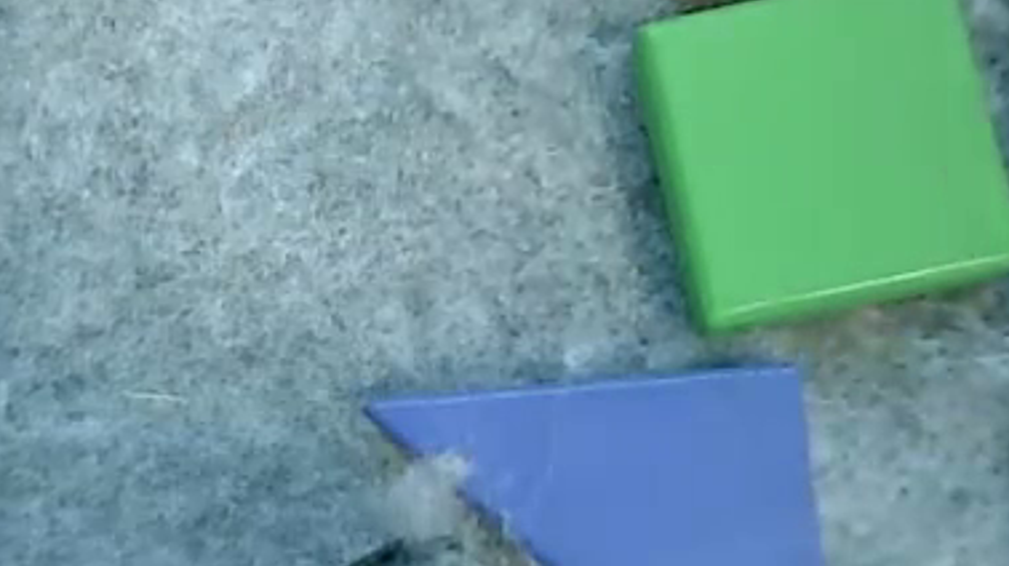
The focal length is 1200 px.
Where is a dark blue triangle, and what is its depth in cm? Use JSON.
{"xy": [657, 492], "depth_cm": 12.7}
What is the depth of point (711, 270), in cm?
12.8
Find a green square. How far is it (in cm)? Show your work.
Location: (831, 166)
Opposite edges: (662, 185), (988, 115)
Size in the image = sqrt((988 - 662)**2 + (185 - 115)**2) = 333 px
Real size ~ 3.5 cm
Depth = focal length * real size / size in the image = 1200 * 3.5 / 333 = 12.6 cm
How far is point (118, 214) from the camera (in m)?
0.145
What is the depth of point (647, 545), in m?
0.126
